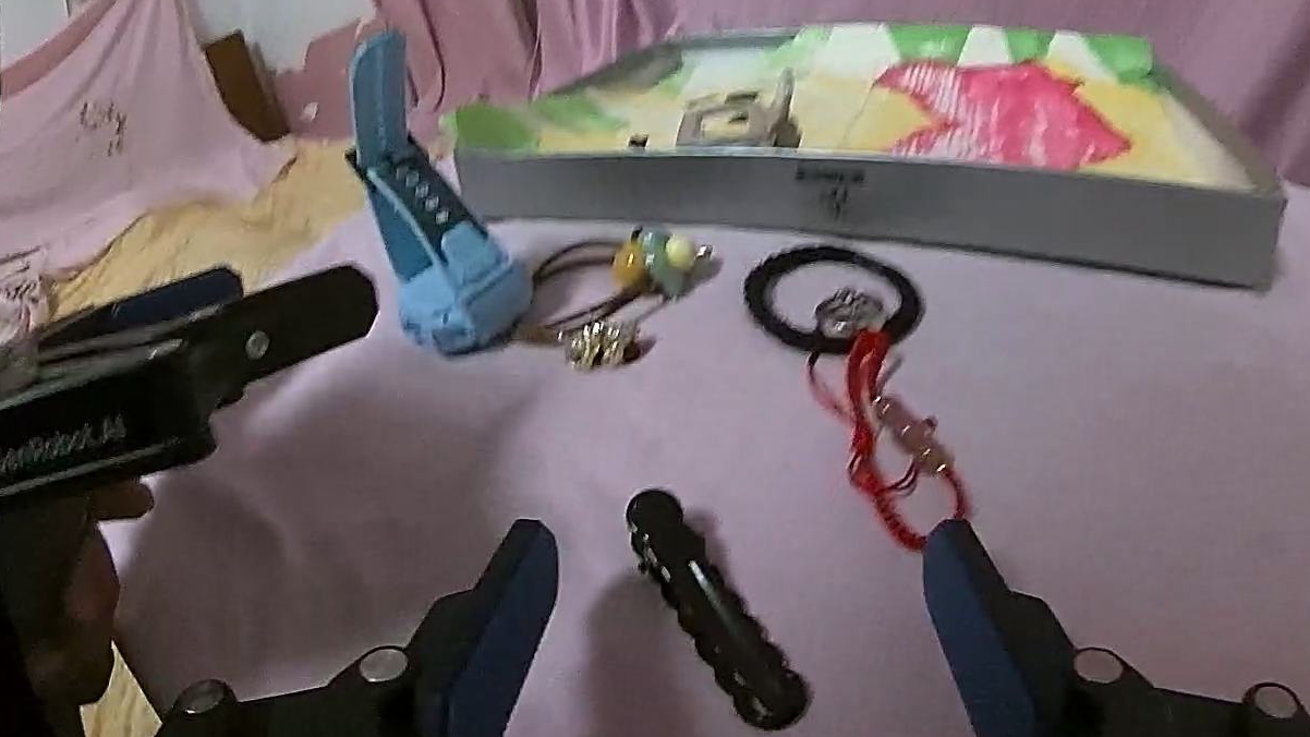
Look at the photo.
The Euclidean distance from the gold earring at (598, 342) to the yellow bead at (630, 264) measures 3.4 centimeters.
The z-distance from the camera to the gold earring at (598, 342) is 19.9 centimeters.
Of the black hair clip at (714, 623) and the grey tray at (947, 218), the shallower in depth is the black hair clip.
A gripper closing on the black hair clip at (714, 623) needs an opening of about 1.3 centimeters.
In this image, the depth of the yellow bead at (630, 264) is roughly 21.9 centimeters.
